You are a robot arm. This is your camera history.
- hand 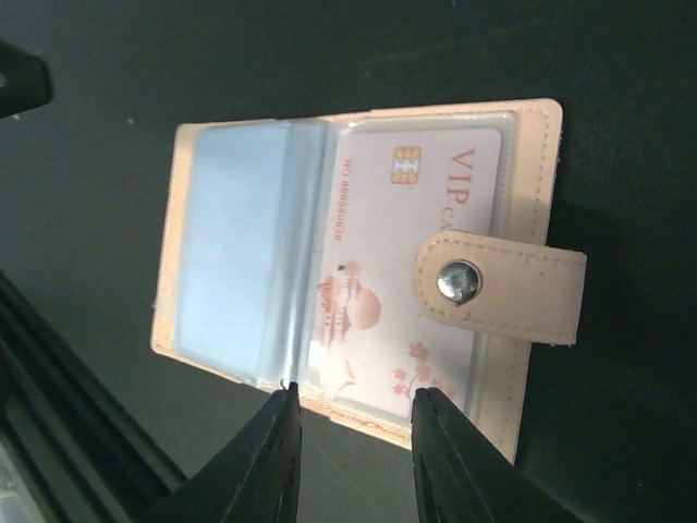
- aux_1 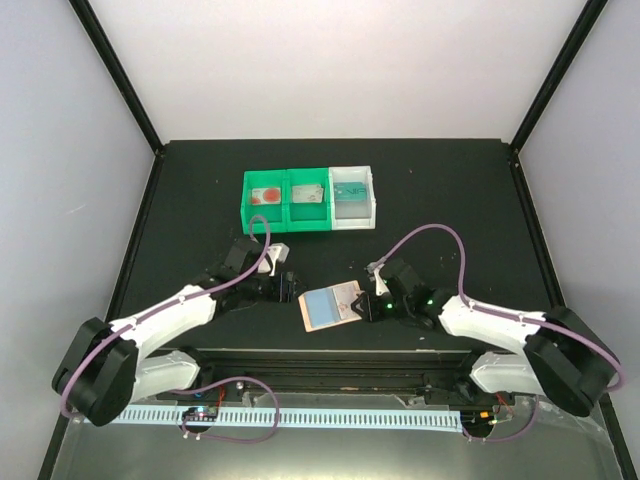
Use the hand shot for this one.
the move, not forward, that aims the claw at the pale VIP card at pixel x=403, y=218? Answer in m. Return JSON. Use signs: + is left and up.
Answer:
{"left_m": -0.014, "up_m": 0.027}
